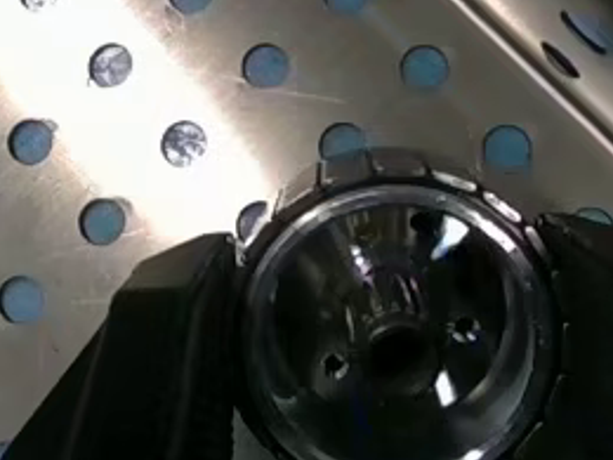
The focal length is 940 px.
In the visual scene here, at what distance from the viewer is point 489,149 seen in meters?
0.12

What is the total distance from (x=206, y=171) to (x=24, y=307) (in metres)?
0.03

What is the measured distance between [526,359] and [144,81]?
63mm

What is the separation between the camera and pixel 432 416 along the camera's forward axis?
0.10 metres

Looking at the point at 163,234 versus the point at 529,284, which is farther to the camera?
the point at 163,234

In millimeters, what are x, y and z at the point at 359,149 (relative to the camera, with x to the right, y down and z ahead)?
(7, -10, 117)

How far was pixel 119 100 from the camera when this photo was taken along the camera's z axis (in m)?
0.13

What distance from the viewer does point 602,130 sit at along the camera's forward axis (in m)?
0.12

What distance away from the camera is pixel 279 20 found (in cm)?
12.7

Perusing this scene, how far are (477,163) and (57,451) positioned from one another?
2.73 inches

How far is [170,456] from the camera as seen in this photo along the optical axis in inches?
2.78

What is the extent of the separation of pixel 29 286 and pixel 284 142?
0.04m

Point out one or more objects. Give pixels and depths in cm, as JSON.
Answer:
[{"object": "metal roller", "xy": [404, 326], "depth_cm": 10.2}]

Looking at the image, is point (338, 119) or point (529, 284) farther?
point (338, 119)

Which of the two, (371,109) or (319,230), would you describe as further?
(371,109)

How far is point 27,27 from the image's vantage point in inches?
5.10

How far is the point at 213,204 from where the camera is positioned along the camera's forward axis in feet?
0.41

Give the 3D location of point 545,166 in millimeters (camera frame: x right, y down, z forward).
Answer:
(31, -8, 121)
